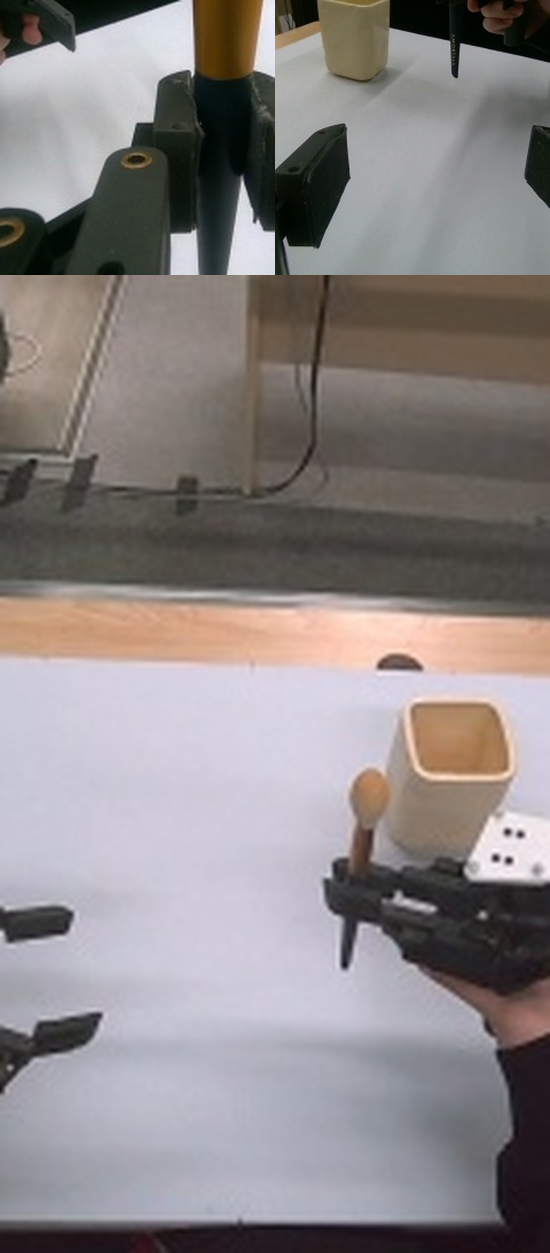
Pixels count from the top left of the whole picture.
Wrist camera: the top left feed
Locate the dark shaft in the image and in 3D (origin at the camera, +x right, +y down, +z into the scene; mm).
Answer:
(219,192), at (22, 14, 97)

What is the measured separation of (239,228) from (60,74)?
308mm

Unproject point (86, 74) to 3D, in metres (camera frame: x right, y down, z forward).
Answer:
(-0.060, -0.077, 0.459)

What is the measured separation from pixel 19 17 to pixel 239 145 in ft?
0.800

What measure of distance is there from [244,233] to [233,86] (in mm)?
187

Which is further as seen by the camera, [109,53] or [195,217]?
[109,53]

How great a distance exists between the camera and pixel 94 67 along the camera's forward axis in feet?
1.530

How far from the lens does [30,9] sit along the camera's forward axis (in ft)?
0.879

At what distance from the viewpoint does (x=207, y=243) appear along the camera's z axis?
0.351 ft

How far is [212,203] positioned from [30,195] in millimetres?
257

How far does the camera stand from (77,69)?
47.3 centimetres

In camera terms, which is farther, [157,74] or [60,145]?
[157,74]

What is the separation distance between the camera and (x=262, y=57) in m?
0.402

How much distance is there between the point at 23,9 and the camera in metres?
0.272

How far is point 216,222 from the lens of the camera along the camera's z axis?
102mm

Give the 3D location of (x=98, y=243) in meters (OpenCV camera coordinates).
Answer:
(-0.005, 0.015, 0.054)

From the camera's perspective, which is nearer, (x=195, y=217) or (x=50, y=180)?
(x=195, y=217)

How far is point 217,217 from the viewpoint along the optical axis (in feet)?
0.331
